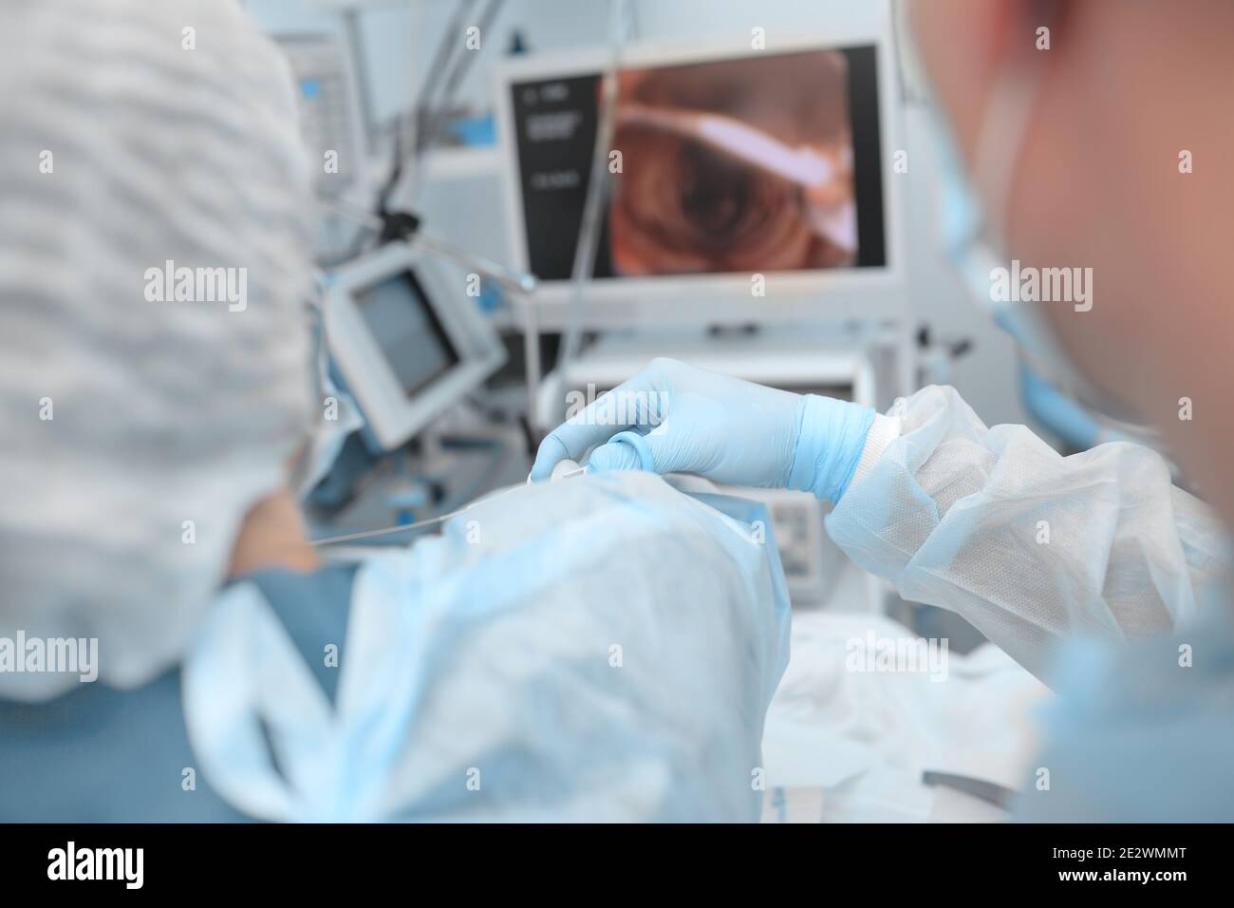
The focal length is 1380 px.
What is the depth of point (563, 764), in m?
0.735
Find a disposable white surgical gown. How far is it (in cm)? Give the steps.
Location: (514, 671)
Opposite edges: (189, 735), (786, 616)
Span in pixels = √((786 - 189)² + (735 - 616)²) = 609 px
Real span ≈ 32.6 cm
Depth = focal length · real span / span in pixels = 1380 · 32.6 / 609 = 73.9 cm
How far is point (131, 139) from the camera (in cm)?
68.1
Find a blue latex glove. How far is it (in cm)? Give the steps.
Location: (717, 432)
Opposite edges: (559, 425), (863, 440)
Span in pixels = √((863 - 559)² + (440 - 425)²) = 304 px
Real span ≈ 22.0 cm
Depth = focal length · real span / span in pixels = 1380 · 22.0 / 304 = 99.9 cm
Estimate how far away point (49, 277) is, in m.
0.670
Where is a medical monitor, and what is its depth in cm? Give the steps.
Location: (710, 180)
Opposite edges: (510, 173), (891, 188)
Span in pixels = √((891 - 510)² + (188 - 173)²) = 381 px
Real span ≈ 39.6 cm
Depth = focal length · real span / span in pixels = 1380 · 39.6 / 381 = 143.4 cm
